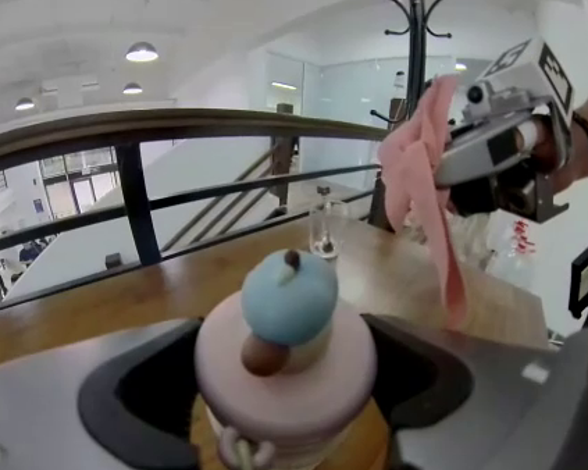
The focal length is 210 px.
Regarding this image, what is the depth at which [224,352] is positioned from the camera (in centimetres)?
8.3

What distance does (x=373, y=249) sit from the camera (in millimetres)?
466

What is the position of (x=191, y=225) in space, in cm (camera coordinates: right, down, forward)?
(-108.0, -8.6, 205.0)

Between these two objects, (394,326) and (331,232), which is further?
(331,232)

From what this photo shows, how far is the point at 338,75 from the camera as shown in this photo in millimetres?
3317

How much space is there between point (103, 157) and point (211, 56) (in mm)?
4704

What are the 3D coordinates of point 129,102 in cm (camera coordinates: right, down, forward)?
(-466.1, -376.2, 429.1)

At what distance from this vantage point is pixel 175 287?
0.310m

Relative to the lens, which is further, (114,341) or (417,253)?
(417,253)

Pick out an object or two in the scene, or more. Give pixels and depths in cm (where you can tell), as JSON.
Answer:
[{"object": "pink lid", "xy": [288, 381], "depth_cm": 7.8}, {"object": "cloth", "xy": [424, 193]}]

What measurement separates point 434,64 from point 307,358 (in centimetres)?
398.0

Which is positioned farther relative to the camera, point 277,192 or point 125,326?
point 277,192

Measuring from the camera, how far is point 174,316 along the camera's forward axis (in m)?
0.263

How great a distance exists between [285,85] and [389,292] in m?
4.268

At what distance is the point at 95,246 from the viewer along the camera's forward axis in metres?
1.489

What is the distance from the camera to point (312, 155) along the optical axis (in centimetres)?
433.5

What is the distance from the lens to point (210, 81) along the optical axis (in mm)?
3230

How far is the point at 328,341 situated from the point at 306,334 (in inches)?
0.88
